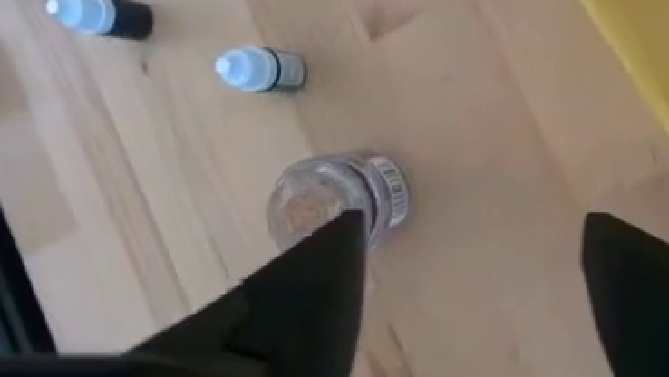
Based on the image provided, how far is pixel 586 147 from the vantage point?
21.6cm

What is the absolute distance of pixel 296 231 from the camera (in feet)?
0.678

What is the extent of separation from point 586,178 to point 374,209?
0.275ft

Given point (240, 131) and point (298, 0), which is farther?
point (240, 131)

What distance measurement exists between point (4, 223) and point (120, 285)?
0.085 m

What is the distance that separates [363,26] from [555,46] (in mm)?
82

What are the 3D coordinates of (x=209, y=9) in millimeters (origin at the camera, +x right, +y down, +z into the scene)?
(-58, -84, 282)

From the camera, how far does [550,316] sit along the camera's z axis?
23.0 cm

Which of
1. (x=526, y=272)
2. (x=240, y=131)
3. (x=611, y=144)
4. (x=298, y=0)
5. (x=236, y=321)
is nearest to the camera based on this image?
(x=236, y=321)

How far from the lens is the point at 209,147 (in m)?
0.291

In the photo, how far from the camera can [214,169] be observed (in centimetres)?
29.1

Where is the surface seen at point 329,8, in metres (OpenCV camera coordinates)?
(-0.002, -0.079, 0.256)

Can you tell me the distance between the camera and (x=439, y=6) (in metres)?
0.234

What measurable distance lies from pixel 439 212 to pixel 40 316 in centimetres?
23.6

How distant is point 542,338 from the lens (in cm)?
23.3

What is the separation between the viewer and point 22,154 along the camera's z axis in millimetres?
343

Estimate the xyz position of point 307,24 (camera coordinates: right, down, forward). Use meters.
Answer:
(-0.011, -0.073, 0.261)

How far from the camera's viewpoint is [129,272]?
321mm

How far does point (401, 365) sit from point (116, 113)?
0.186 m

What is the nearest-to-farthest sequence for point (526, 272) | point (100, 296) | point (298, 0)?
point (526, 272)
point (298, 0)
point (100, 296)

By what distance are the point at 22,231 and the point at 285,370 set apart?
1.068 ft

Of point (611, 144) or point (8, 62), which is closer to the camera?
point (611, 144)

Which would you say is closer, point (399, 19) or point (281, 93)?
point (399, 19)
